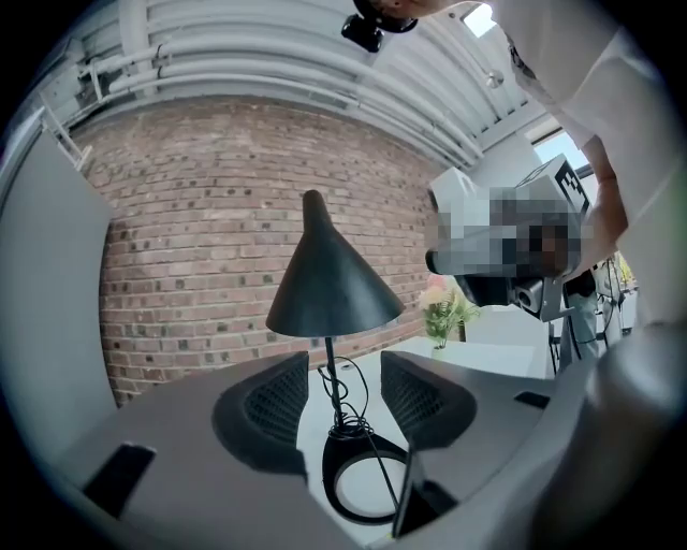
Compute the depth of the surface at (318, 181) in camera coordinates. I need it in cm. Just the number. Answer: 82.0
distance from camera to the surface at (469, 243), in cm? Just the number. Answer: 10.5
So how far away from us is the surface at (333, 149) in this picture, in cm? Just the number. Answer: 92.2
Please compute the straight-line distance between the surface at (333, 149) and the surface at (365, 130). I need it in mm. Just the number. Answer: 565
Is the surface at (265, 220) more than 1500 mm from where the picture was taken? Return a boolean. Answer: False
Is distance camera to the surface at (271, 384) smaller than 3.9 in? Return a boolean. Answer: True
